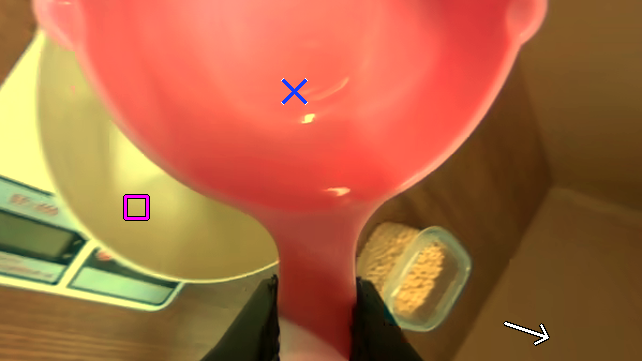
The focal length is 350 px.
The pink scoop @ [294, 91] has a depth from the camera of nine centimetres.
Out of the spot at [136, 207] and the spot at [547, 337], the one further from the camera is the spot at [547, 337].
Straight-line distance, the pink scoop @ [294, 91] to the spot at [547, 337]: eighty-six centimetres.
